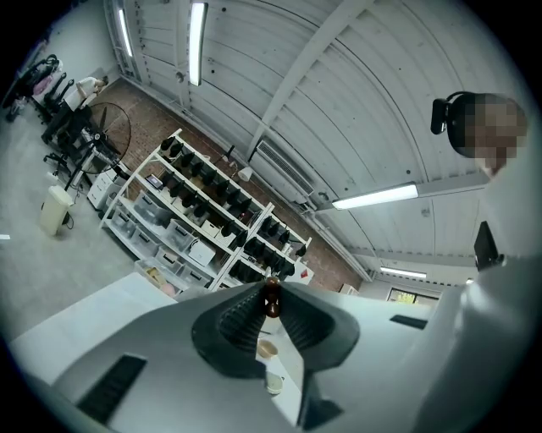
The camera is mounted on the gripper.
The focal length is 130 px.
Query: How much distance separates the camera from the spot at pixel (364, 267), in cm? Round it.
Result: 407 centimetres
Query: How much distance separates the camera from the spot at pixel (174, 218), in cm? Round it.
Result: 206 centimetres
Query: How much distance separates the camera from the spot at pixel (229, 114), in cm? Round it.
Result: 219 centimetres
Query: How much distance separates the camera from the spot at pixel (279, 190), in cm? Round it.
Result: 296 centimetres
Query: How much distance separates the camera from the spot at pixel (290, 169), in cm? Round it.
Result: 230 centimetres
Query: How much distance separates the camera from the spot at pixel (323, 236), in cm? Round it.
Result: 335 centimetres
